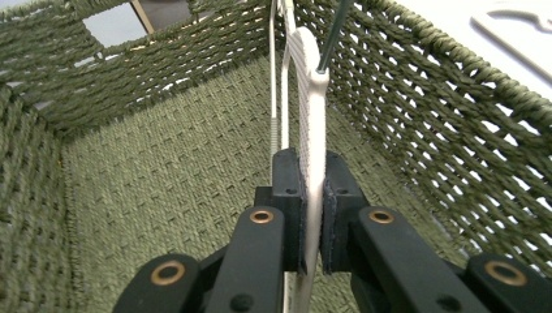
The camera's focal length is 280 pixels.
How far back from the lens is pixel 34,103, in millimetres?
246
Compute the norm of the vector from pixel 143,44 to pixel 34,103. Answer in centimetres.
10.8
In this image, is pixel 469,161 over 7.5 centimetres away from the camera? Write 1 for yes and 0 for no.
1
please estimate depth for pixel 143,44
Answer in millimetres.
252
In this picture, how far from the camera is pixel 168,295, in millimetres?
51
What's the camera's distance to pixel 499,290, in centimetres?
5.1
